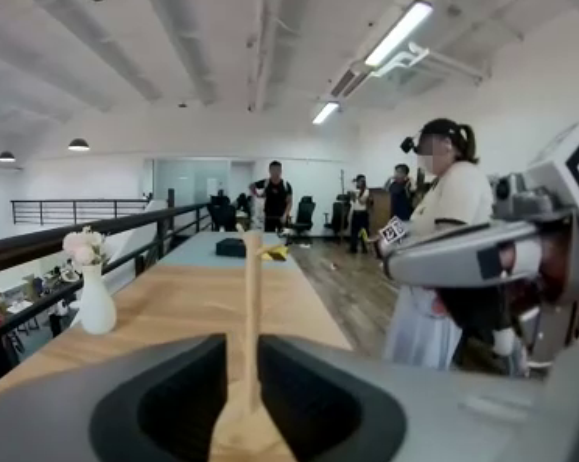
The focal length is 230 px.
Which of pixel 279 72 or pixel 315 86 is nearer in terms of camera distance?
pixel 279 72

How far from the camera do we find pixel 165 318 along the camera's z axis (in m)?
0.656

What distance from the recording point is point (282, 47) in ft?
10.505

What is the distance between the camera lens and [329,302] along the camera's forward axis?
2757mm

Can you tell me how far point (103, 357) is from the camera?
1.371ft

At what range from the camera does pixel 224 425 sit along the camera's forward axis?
325mm

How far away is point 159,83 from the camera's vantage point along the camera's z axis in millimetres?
4273

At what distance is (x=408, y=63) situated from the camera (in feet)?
7.903

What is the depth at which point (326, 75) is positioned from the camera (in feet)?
13.246

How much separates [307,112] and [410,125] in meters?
2.731

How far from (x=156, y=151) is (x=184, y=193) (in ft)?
4.497

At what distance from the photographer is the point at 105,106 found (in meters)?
4.484

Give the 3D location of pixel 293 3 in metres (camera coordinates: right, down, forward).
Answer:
(0.195, -2.812, 2.231)

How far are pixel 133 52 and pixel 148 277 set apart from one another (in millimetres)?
4520

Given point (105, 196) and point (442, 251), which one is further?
point (105, 196)

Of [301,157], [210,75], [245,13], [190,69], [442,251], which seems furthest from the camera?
[301,157]

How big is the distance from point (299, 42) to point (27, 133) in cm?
788.5

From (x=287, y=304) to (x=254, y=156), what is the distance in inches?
217.02

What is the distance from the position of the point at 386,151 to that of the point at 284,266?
15.537ft

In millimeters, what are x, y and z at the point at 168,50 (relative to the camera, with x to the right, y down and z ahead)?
(-2001, -3245, 3120)

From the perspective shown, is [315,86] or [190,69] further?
[315,86]

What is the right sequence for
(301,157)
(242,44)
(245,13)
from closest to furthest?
(245,13) < (242,44) < (301,157)

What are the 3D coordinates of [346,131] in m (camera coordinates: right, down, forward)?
(1.612, -2.680, 6.161)
